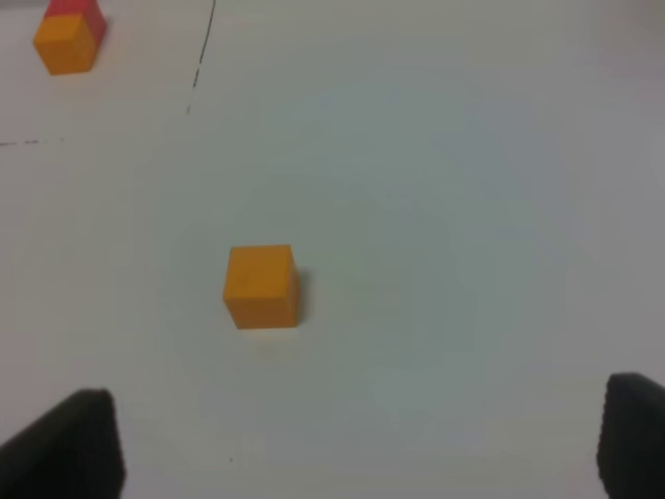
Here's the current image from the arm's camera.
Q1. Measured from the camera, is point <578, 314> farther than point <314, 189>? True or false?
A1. false

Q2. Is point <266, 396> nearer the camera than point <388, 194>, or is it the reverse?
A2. Pretty sure it's point <266, 396>.

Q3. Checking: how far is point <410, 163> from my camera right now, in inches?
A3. Depth: 19.5 in.

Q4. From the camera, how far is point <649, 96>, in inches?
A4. Close to 20.1 in.

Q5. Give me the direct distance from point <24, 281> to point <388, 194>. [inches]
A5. roughly 10.9 in

